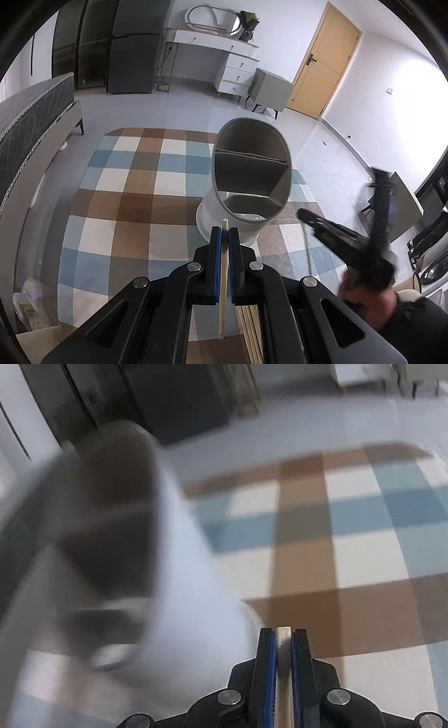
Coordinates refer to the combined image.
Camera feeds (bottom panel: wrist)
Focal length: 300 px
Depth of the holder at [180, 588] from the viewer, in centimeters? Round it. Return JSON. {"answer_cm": 14}
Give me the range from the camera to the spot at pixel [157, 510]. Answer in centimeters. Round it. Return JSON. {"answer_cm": 14}
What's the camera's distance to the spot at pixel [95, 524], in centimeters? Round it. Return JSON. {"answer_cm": 17}
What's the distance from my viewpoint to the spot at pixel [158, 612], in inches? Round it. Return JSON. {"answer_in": 5}
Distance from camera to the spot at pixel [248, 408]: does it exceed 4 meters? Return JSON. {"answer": false}
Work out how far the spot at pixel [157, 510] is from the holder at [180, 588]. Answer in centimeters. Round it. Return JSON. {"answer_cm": 4}
